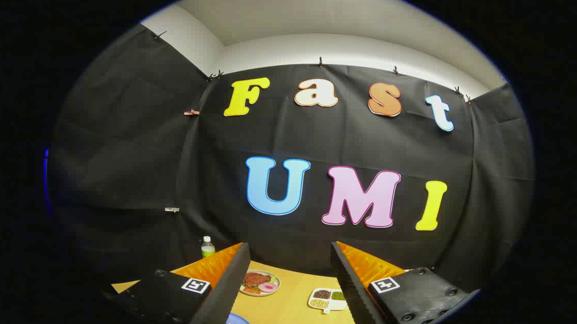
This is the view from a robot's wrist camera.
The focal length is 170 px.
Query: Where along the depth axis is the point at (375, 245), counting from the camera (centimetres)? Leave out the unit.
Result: 66.0
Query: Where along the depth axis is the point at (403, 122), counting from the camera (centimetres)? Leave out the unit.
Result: 73.5
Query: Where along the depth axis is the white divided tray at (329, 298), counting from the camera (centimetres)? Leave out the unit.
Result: 41.7
